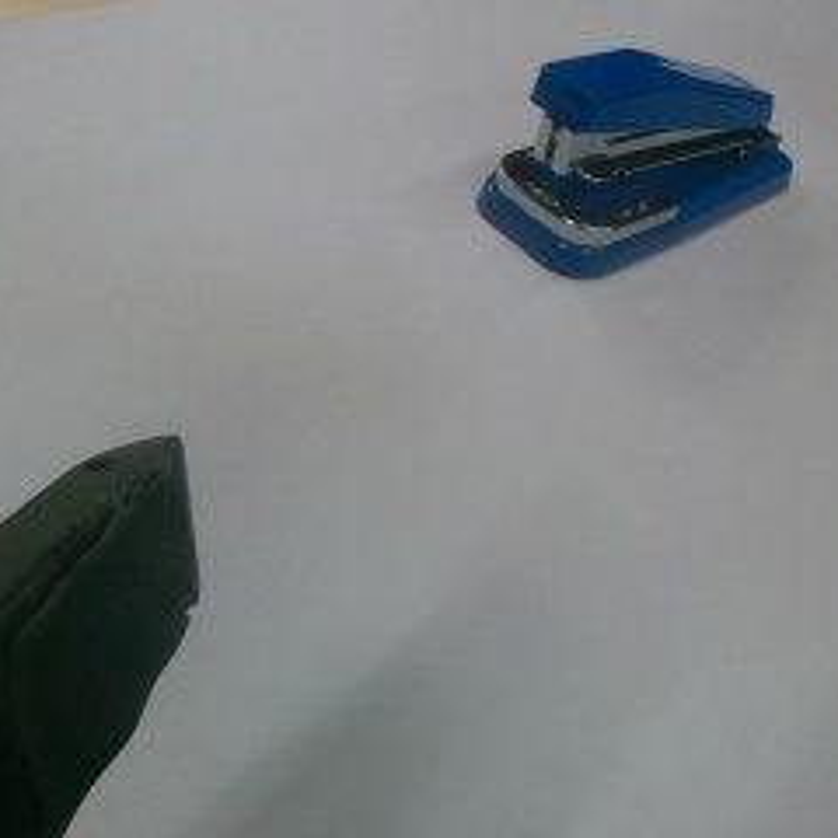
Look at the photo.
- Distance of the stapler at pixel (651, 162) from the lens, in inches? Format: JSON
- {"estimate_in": 10.0}
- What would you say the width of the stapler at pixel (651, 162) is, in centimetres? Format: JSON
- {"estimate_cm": 7.0}
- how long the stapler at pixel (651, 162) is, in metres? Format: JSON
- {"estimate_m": 0.110}
